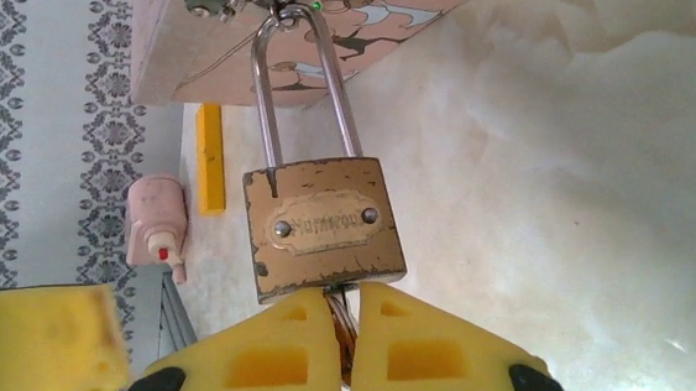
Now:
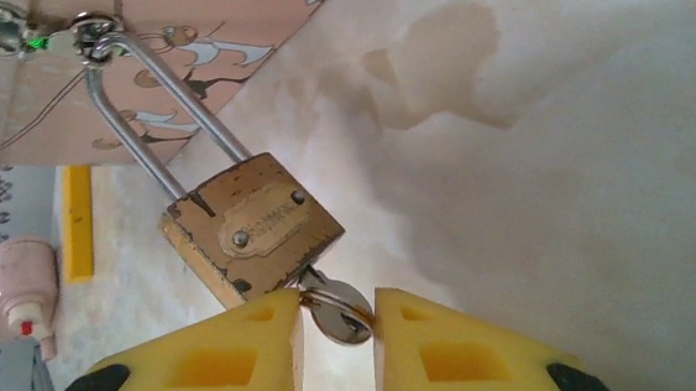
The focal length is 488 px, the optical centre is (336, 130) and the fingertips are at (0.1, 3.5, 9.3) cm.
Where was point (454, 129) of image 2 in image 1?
[666, 47]
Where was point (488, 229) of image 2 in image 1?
out of view
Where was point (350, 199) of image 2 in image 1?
[525, 126]
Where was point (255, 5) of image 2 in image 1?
out of view
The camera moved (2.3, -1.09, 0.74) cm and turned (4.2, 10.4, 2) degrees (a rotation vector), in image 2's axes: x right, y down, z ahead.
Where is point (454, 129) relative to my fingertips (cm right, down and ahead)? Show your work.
Same point in image 1: (666, 47)
Lens distortion: small
Without the rotation = (666, 47) rotated by (-4.2, -10.4, -2) degrees = (545, 81)
Disparity in x = 545 - 454 = 91 px
Pixels from centre = 545 - 336 = 209 px
Depth = (focal length · move right - pixels from centre · move ahead) / disparity = (488 · 2.3 - 209 · 0.74) / 91 = (1122.4 - 154.66) / 91 = 967.74 / 91 = 10.6 cm
Right of the camera = (x - centre x) · depth / focal length = (454 - 336) · 10.6 / 488 = 2.6 cm
Down from the camera = (y - centre y) · depth / focal length = (129 - 130) · 10.6 / 488 = 0.0 cm
Offset = (right, down, depth) - fingertips = (2.6, 0.0, 10.6) - (0.1, 3.5, 9.3) = (2.5, -3.5, 1.3) cm
Would the fingertips close on that exact spot? no
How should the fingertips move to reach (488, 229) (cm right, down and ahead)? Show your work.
Same point in image 1: out of view, so can't triangulate
Estimated depth ≈ 9.4 cm
Right of the camera = (x - centre x) · depth / focal length = (488 - 336) · 9.4 / 488 = 2.9 cm
Down from the camera = (y - centre y) · depth / focal length = (229 - 130) · 9.4 / 488 = 1.9 cm
Offset = (right, down, depth) - fingertips = (2.9, 1.9, 9.4) - (0.1, 3.5, 9.3) = (2.8, -1.6, 0.1) cm
Would the fingertips close on that exact spot? maybe
